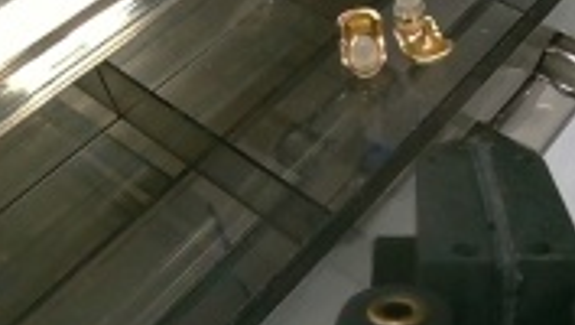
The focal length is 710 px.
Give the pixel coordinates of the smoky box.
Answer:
(43, 89)

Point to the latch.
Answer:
[573,66]

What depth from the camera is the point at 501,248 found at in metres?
0.077

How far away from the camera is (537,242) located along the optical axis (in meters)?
0.076

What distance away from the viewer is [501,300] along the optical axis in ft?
0.245

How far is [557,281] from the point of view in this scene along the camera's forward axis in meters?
0.073
